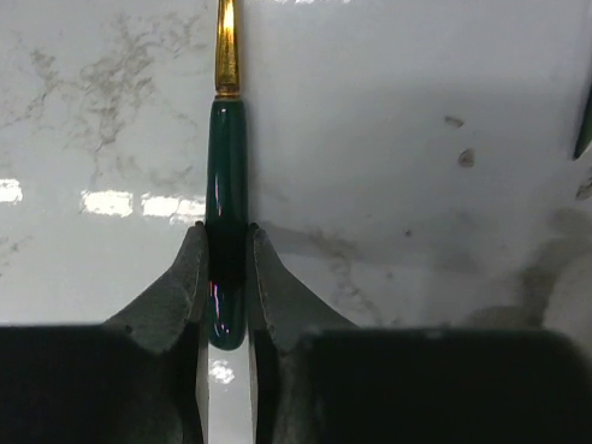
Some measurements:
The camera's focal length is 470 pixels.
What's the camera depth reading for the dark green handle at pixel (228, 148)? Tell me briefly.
Approximately 14.0 cm.
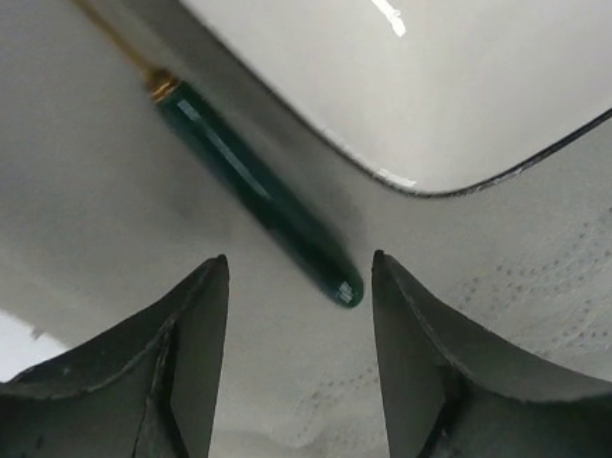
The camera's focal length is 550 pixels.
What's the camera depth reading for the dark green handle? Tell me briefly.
Approximately 13.7 cm.
